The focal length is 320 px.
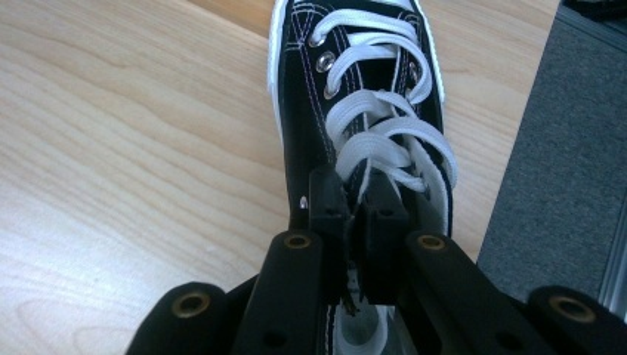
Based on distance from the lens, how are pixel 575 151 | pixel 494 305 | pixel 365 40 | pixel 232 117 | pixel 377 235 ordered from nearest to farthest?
1. pixel 494 305
2. pixel 377 235
3. pixel 365 40
4. pixel 232 117
5. pixel 575 151

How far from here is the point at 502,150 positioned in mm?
192

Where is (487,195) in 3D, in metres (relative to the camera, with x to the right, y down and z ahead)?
(0.101, 0.011, 0.185)

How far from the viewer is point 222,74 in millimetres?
188

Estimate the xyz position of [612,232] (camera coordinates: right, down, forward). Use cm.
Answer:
(80.7, 15.1, 85.9)

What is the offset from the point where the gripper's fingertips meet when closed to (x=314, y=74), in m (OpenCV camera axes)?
(-0.008, -0.053, 0.035)

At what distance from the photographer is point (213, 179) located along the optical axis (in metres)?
0.174

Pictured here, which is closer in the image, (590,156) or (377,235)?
(377,235)

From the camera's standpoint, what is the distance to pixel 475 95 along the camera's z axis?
19.9cm

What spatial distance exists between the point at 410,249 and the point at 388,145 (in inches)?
1.93

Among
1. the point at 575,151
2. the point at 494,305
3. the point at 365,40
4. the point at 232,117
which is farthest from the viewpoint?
the point at 575,151

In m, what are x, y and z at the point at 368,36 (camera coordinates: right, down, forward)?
(0.026, -0.067, 0.152)

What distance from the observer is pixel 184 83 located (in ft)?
0.605

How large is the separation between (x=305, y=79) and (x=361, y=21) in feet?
0.130

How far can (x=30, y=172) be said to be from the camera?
167 mm

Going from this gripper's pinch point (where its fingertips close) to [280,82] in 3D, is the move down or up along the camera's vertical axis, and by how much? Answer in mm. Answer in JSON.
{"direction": "up", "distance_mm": 52}

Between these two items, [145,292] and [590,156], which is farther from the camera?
[590,156]

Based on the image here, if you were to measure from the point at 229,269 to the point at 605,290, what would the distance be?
3.504 feet

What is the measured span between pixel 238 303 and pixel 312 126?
0.092 metres

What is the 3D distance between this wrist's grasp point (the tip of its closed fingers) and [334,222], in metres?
0.034

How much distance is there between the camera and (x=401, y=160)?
0.116 m

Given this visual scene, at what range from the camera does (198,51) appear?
0.190m

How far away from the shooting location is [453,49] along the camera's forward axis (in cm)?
20.5

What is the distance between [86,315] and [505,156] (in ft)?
0.791

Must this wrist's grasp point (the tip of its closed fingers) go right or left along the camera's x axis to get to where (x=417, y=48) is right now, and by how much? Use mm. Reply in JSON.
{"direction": "right", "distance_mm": 41}

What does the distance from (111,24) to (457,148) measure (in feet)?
0.715

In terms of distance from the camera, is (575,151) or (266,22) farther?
(575,151)
